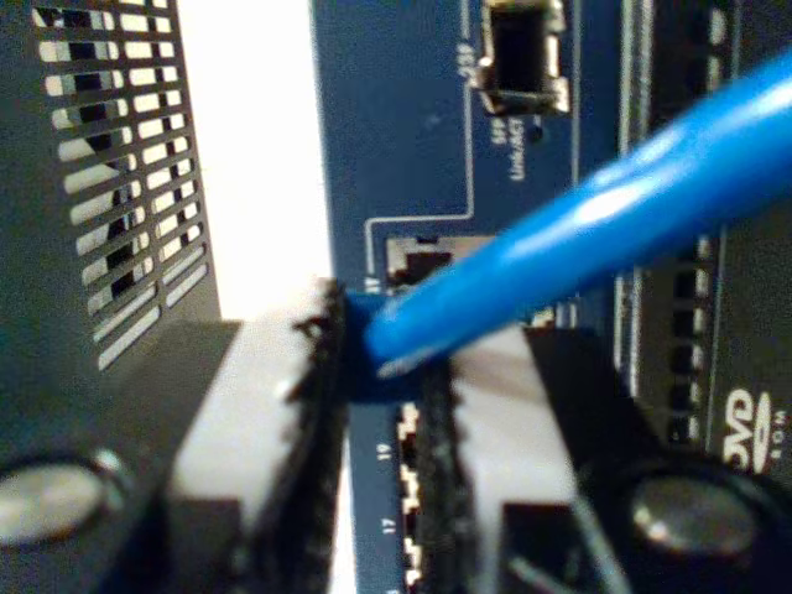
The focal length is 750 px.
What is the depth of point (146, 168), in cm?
44.1
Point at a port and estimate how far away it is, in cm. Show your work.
Pixel: (517, 73)
Opposite edges: (482, 57), (558, 57)
Apparent size = 558 - 482 = 76 px
Real size: about 1.1 cm
Depth = focal length * real size / apparent size = 750 * 1.1 / 76 = 10.9 cm
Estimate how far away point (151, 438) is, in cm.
7.0
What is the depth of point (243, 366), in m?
0.08
